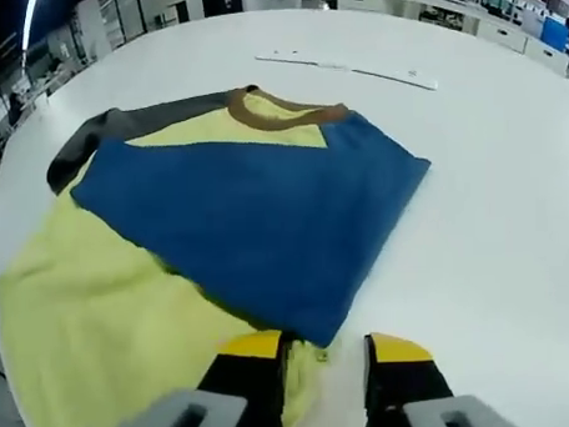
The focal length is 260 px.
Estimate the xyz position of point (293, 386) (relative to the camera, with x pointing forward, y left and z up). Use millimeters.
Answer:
(104, -2, -81)

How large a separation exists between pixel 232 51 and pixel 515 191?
0.524 metres

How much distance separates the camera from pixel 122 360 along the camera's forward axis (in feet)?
0.400

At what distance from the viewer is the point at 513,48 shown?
113.7 cm

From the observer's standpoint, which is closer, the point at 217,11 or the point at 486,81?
the point at 486,81

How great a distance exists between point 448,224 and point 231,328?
0.498 ft

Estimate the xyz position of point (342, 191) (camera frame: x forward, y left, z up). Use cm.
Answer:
(17.5, -3.9, 1.5)

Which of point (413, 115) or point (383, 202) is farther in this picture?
point (413, 115)

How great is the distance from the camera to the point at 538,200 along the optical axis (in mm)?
149

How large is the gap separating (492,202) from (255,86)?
285mm

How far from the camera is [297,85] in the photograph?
30.4cm

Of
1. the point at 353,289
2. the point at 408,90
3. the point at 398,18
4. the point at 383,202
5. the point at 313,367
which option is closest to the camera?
the point at 313,367

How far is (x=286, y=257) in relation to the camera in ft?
0.493

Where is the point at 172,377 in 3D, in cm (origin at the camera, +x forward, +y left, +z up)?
(11.5, 6.4, -8.9)

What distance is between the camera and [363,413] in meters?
0.095

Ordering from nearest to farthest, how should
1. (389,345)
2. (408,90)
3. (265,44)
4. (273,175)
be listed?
(389,345)
(273,175)
(408,90)
(265,44)

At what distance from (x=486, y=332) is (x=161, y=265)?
0.203m

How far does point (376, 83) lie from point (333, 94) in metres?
0.065

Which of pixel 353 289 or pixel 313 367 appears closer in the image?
pixel 313 367

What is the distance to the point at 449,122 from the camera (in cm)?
22.5

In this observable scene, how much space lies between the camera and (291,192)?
180mm

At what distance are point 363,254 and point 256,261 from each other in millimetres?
62

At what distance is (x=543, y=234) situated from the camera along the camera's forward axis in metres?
0.130
